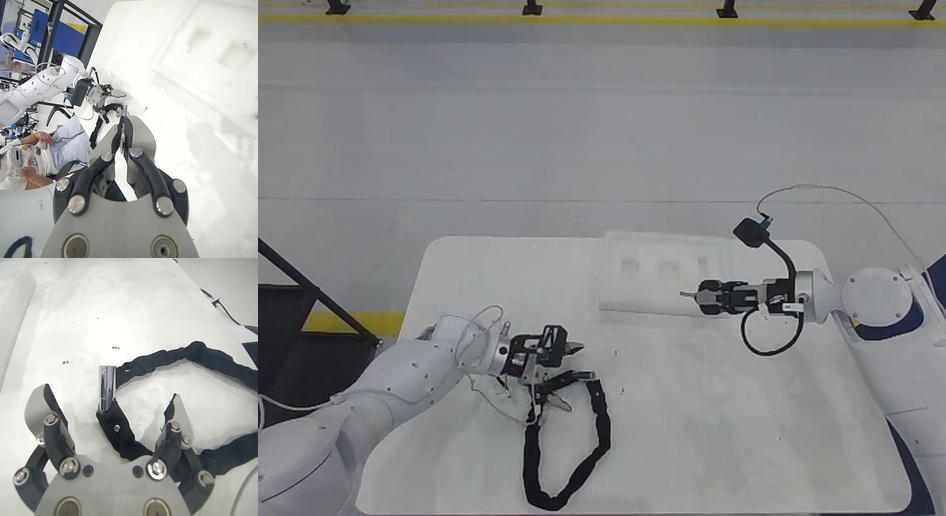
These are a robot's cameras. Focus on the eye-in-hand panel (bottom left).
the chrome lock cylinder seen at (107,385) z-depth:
11.8 centimetres
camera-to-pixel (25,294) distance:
21.3 centimetres
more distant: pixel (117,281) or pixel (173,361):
pixel (117,281)
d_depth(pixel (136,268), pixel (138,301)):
5.3 centimetres
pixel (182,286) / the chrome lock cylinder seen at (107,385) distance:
29.5 centimetres
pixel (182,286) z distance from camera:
26.0 centimetres
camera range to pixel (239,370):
15.7 centimetres
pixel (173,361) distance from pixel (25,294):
33.0 centimetres
